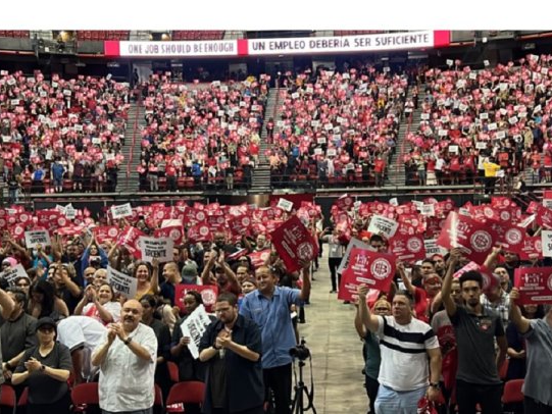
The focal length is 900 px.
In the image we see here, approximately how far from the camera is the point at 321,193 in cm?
3443

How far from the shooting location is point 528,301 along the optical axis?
25.9 ft

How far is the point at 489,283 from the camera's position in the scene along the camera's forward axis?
28.1 feet

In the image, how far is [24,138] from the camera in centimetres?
3813

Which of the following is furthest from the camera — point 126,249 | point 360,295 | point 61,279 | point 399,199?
point 399,199

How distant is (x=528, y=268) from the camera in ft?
26.2

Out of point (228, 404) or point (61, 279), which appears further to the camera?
point (61, 279)

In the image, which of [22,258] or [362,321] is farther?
[22,258]

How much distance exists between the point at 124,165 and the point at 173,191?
5.57 meters

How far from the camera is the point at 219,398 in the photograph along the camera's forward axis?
309 inches

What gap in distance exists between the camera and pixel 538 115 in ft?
113

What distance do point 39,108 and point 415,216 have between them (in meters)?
24.5

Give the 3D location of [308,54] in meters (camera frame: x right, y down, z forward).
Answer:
(1.74, -8.12, 47.91)

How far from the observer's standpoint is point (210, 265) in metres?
11.0

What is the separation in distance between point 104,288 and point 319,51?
3823 centimetres

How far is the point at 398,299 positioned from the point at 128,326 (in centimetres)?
229

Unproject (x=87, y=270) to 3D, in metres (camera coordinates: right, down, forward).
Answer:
(-2.40, 0.81, 11.51)

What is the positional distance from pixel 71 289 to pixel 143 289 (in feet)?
3.14

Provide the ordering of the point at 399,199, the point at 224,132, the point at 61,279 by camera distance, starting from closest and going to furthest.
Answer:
the point at 61,279, the point at 399,199, the point at 224,132

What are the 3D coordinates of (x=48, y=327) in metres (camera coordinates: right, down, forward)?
(-2.03, 1.08, 8.08)

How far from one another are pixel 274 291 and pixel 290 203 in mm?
12785

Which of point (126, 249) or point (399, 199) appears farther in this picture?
point (399, 199)

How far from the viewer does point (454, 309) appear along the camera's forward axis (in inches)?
309
